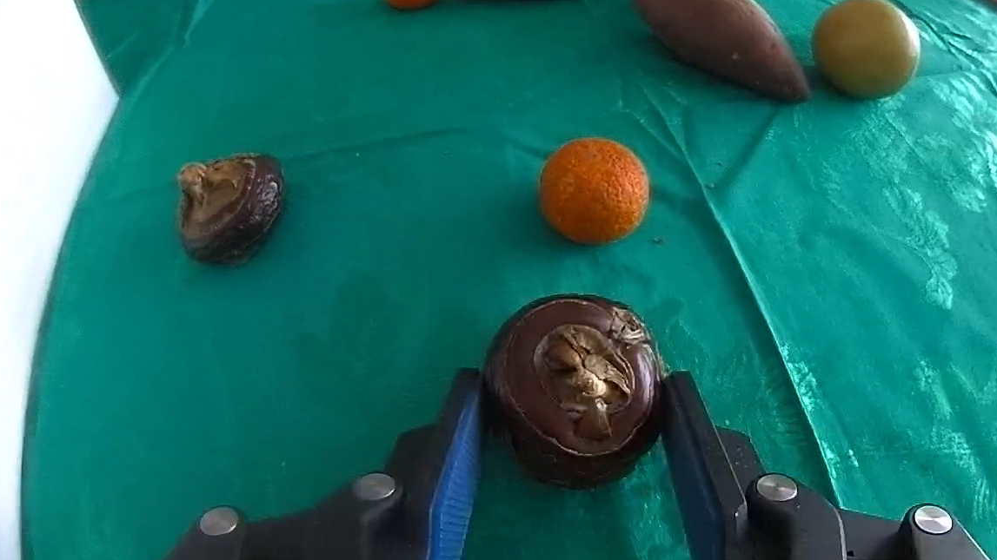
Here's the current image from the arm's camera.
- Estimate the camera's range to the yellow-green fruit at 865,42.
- 19.7 centimeters
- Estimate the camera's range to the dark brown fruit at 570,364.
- 10.8 centimeters
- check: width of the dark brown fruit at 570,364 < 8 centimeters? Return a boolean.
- true
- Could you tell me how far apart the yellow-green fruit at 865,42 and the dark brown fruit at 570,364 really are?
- 19.3 centimeters
